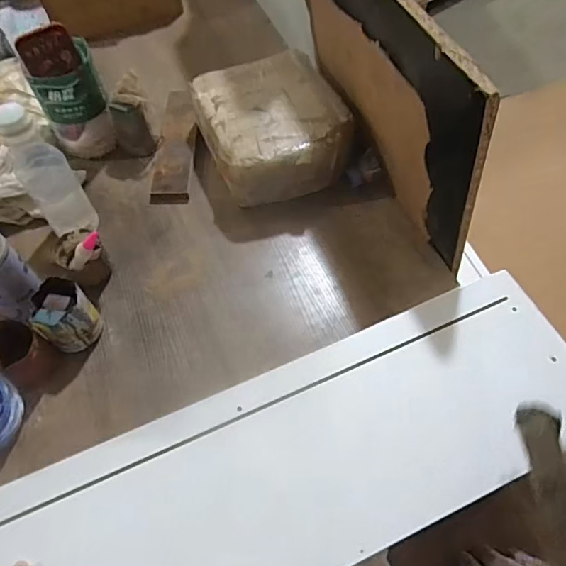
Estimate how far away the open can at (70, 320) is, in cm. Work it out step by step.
Opposite edges: (35, 293), (100, 337)
Actual size ≈ 9.9 cm
Size in the image = √((100 − 35)² + (337 − 293)²) = 78 px
Focal length ≈ 470 px
Depth = focal length × actual size / size in the image = 470 × 9.9 / 78 = 59.7 cm
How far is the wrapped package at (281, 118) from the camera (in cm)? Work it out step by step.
Opposite edges: (207, 147), (347, 107)
Actual size ≈ 23.3 cm
Size in the image = √((347 − 207)² + (147 − 107)²) = 146 px
Depth = focal length × actual size / size in the image = 470 × 23.3 / 146 = 75.0 cm
